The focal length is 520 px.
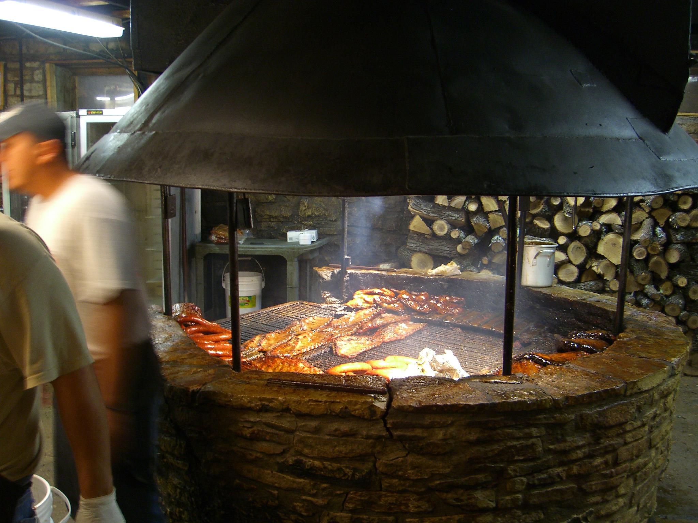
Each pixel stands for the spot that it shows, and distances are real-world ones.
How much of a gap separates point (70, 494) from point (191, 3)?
8.76 feet

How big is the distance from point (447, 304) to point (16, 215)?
630cm

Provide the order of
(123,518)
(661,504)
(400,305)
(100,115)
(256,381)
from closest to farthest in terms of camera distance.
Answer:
(123,518), (256,381), (661,504), (400,305), (100,115)

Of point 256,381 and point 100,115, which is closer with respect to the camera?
point 256,381

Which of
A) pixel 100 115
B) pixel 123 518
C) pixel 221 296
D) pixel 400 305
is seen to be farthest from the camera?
pixel 221 296

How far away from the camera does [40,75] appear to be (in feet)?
24.9

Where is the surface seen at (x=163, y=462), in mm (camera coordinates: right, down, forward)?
(-963, 1041, 2701)

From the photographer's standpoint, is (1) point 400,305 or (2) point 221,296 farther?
(2) point 221,296

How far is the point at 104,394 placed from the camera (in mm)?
2361

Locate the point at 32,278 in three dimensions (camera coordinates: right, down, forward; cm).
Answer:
(-83, 4, 136)

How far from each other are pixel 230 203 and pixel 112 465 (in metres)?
1.35

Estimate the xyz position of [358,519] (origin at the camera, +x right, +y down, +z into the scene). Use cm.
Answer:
(4, 114, 231)

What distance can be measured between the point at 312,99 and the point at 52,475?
378cm

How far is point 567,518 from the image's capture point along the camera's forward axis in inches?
97.0

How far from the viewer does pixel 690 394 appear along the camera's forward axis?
546 cm

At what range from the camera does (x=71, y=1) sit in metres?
4.54

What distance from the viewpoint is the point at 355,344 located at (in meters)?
3.96

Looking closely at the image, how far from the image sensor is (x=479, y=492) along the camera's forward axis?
229 centimetres

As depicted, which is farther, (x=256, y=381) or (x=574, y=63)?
(x=256, y=381)

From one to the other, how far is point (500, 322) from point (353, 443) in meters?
2.53

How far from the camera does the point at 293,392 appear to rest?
2.33 m

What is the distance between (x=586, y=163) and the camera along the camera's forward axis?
1.67 meters

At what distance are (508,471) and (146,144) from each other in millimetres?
2000
